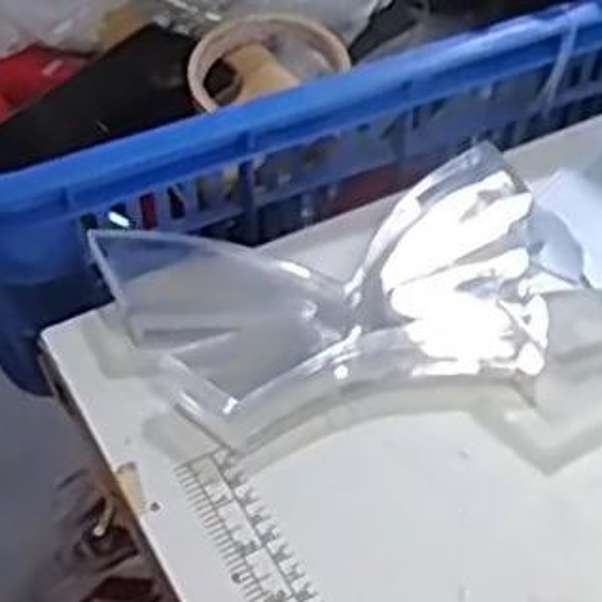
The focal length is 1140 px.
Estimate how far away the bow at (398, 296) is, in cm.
55.9
